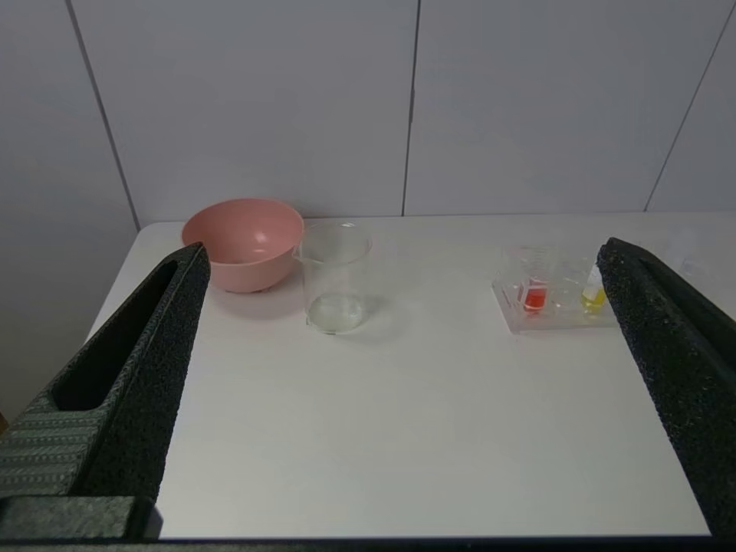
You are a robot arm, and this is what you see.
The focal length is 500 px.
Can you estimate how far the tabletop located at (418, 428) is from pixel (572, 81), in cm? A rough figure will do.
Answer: 49 centimetres.
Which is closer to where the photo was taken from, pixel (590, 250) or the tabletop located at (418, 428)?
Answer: The tabletop located at (418, 428).
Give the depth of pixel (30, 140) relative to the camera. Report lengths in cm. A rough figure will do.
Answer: 65 centimetres.
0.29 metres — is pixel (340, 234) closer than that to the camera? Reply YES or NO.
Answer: NO.
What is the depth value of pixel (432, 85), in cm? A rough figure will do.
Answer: 64 centimetres.
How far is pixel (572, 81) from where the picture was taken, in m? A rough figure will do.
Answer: 0.65 metres.
